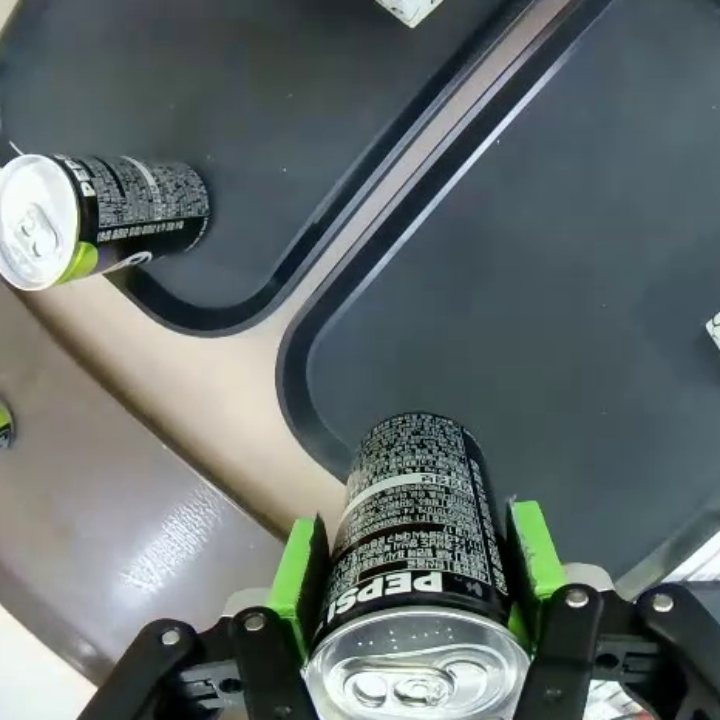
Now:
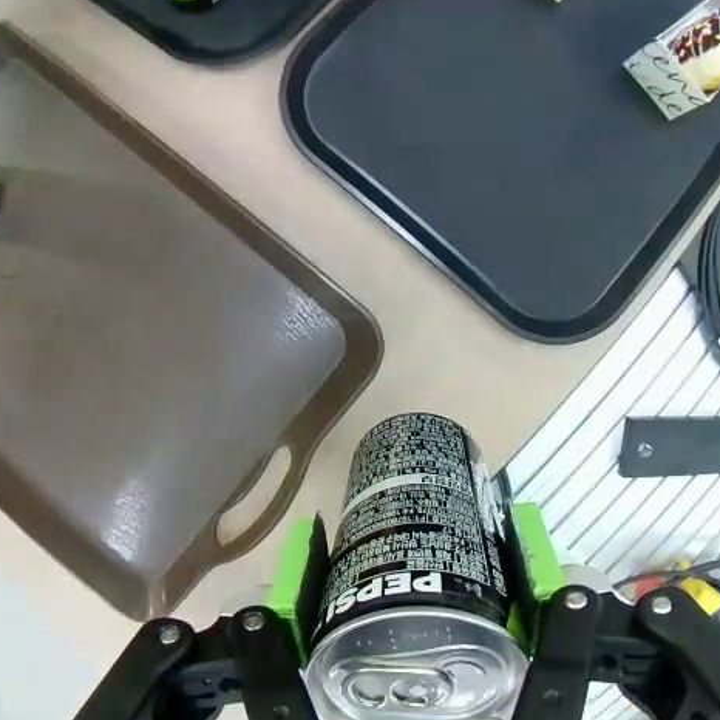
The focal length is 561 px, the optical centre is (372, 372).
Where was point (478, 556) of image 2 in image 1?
on the gripper
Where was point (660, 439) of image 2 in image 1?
hidden
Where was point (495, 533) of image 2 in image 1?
on the gripper
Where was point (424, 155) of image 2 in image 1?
hidden
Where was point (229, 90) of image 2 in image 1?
[225, 358]
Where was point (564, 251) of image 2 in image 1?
[587, 543]
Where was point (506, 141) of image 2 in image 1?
[539, 437]
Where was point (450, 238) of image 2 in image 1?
hidden
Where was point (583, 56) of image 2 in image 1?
[654, 324]
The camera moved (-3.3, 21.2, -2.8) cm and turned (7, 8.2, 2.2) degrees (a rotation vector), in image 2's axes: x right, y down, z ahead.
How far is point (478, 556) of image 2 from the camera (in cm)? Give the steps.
Match in image 1: it moves with the camera, so can't triangulate
Depth ~ 11.4 cm
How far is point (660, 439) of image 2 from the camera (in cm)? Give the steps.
Match in image 1: hidden, so can't triangulate
Depth ~ 50.6 cm
